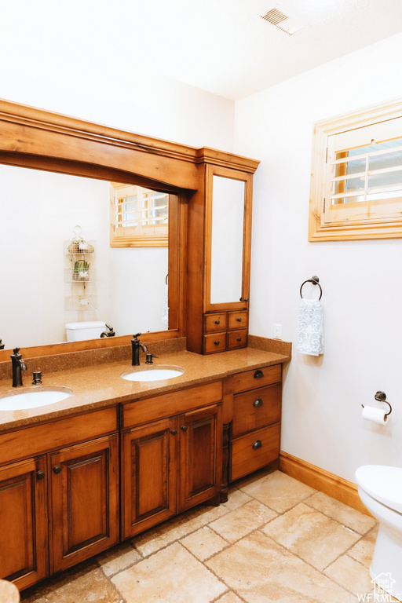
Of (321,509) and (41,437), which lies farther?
(321,509)

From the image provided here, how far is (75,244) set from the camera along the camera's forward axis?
2.13m

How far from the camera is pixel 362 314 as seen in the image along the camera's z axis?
86.4 inches

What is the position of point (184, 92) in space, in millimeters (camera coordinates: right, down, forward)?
(-107, -1390, 2570)

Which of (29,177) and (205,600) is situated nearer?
(205,600)

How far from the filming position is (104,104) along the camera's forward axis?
2.21 metres

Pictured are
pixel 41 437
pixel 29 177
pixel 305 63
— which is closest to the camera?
pixel 41 437

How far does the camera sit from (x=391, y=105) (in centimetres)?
202

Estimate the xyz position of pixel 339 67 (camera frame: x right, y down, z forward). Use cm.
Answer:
(81, -136, 225)

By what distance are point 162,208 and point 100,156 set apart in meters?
0.55

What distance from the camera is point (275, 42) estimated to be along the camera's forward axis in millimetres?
2100

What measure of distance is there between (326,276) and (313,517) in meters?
1.38

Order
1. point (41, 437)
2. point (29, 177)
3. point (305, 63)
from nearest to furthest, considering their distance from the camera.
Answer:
1. point (41, 437)
2. point (29, 177)
3. point (305, 63)

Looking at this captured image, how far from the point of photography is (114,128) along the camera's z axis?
82.4 inches

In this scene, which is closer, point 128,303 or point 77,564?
point 77,564

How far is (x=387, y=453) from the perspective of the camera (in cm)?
211

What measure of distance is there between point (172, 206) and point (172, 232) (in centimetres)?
16

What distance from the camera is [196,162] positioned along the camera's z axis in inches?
97.0

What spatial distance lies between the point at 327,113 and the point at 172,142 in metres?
0.95

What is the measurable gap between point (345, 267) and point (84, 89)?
69.9 inches

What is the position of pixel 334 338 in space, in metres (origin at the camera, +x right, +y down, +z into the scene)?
(0.81, 0.22, 2.34)

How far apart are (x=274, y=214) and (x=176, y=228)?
2.22 ft

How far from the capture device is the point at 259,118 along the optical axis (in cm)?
272
